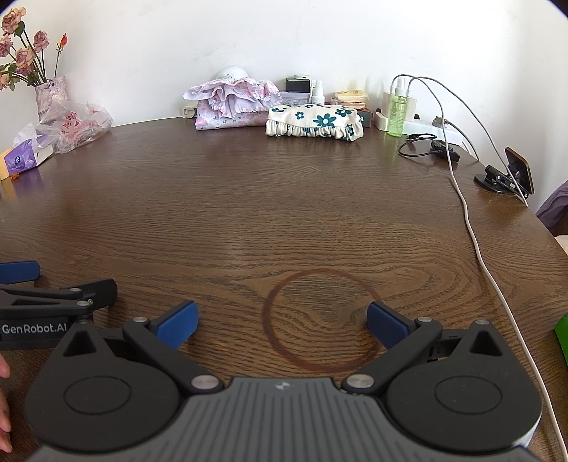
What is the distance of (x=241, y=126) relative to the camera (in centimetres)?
50.5

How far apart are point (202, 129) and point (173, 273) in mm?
420

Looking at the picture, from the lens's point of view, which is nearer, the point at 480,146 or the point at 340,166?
the point at 340,166

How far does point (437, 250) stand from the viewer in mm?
208

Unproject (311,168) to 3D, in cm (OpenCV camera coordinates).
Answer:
(3.5, -9.5, 33.3)

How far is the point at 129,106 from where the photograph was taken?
64.1 cm

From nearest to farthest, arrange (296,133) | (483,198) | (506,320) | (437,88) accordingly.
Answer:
(506,320) → (483,198) → (296,133) → (437,88)

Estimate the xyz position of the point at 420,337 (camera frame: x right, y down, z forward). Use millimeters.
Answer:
(44, 31, 75)

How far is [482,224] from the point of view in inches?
9.59

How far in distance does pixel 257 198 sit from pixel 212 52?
1.803 ft

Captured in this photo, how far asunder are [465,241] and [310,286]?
0.169m

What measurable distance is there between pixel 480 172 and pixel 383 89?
1.092 ft

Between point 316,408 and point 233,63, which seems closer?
point 316,408

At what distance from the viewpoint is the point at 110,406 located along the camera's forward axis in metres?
0.040

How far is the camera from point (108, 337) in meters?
0.072

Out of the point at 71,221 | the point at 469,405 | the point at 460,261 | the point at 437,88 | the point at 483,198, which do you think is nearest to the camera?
the point at 469,405

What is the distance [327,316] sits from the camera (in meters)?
0.159

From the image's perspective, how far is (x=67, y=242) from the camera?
8.40 inches

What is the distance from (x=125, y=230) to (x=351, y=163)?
0.298 m

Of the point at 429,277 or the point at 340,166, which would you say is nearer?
the point at 429,277

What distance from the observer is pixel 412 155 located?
1.274 feet

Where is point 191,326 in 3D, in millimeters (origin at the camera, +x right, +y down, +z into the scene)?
(-48, 43, 126)

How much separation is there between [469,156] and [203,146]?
53.2 centimetres
